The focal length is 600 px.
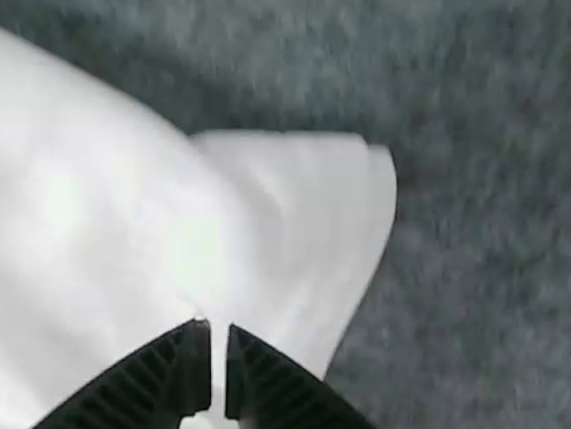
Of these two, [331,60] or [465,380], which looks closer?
[331,60]

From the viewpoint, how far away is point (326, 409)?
10.1 centimetres

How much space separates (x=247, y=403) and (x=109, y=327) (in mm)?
86

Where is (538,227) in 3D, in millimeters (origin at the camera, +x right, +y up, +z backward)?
(78, -4, -190)

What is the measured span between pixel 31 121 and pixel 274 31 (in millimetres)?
72

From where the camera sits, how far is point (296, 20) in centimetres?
16.7

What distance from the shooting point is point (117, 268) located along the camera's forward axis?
17.5 cm

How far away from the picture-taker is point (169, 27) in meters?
0.16

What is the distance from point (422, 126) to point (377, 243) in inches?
1.43

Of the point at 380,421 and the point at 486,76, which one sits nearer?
the point at 486,76

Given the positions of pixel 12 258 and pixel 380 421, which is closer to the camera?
pixel 12 258

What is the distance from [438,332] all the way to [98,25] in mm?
139

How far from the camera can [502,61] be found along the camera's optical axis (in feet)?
0.57

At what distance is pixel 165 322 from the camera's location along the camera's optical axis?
0.17 metres

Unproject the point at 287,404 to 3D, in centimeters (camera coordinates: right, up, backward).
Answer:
(0.0, -3.3, -10.2)

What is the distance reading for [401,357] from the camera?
199 millimetres

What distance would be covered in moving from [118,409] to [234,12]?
11.1 cm

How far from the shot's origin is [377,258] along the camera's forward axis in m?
0.18

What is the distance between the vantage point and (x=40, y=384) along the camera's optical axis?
0.589 ft

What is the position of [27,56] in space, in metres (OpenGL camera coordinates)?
(-0.070, 0.043, -0.162)
